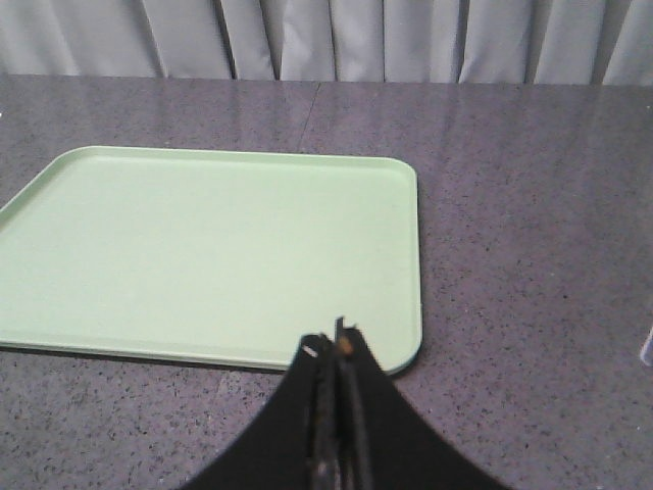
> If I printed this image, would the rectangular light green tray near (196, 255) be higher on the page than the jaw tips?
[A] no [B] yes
[B]
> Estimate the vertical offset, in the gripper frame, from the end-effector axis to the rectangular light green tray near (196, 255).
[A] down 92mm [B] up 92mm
[A]
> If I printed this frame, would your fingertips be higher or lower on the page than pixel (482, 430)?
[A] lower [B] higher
[B]
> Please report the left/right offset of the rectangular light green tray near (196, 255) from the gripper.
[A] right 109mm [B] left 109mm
[B]
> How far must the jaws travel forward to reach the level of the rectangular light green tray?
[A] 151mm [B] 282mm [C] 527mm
[B]
